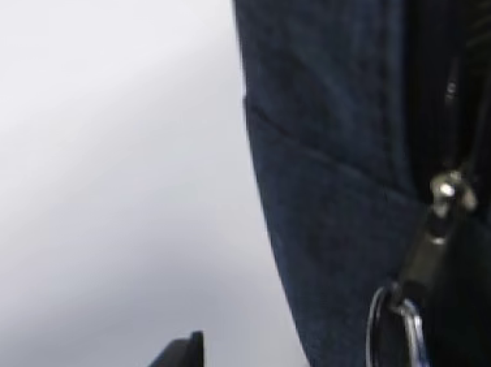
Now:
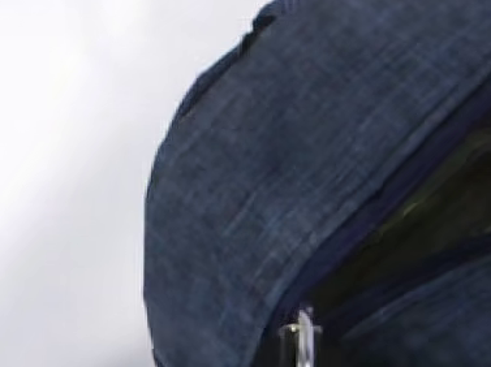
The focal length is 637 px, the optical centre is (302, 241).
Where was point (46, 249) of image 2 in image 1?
[129, 128]
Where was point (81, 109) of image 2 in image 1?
[211, 14]
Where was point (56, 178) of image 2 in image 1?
[164, 68]
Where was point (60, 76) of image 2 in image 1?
out of view
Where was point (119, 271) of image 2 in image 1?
[209, 156]
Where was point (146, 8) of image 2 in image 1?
out of view
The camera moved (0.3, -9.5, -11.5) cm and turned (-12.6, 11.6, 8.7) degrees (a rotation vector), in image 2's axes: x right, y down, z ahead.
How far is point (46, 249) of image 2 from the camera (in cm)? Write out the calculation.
Match in image 1: (129, 128)
Lens distortion: small
With the camera's turn undone = (129, 128) rotated by (12.6, -11.6, -8.7) degrees = (-67, 2)
Shift in y = 2 - 249 = -247 px
Pixels from centre = 2 - 241 = -239 px
Depth = (focal length × move down - pixels from centre × move ahead) / shift = (637 × (-9.5) - (-239) × (-11.5)) / (-247) = (-6051.5 - 2748.5) / (-247) = -8800 / (-247) = 35.6 cm
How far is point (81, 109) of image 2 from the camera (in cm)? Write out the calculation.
Match in image 1: (211, 14)
Lens distortion: small
With the camera's turn undone = (211, 14) rotated by (12.6, -11.6, -8.7) degrees = (2, -150)
Shift in y = -150 - 109 = -259 px
Pixels from centre = -150 - 241 = -391 px
Depth = (focal length × move down - pixels from centre × move ahead) / shift = (637 × (-9.5) - (-391) × (-11.5)) / (-259) = (-6051.5 - 4496.5) / (-259) = -10548 / (-259) = 40.7 cm
